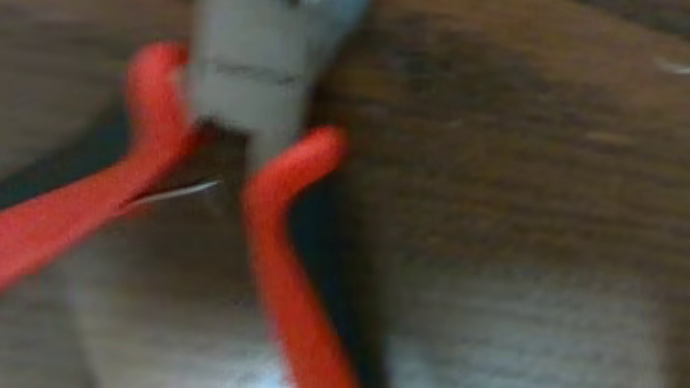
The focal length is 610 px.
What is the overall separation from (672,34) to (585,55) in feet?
0.038

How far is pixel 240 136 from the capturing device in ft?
0.278

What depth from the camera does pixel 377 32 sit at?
8.1 centimetres

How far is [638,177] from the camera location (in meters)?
0.083

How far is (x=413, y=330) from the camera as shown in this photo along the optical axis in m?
0.092

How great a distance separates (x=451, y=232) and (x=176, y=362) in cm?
4.8

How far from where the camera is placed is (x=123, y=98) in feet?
0.283

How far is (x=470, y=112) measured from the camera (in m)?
0.083

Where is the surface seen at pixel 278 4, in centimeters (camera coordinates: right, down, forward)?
(-0.8, -2.2, 7.5)

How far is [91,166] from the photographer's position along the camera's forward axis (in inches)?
3.51

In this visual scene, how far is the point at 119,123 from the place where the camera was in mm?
87

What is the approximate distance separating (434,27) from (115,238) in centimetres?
5.4

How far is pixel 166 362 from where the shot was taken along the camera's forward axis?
9.7 centimetres

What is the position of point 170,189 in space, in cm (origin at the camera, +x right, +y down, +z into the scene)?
(-2.4, 0.0, 8.8)

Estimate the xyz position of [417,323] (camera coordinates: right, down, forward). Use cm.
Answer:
(1.1, 2.0, 9.2)

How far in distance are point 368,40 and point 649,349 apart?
2.48 inches

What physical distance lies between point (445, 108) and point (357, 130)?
12mm

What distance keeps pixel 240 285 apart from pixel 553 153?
49 millimetres
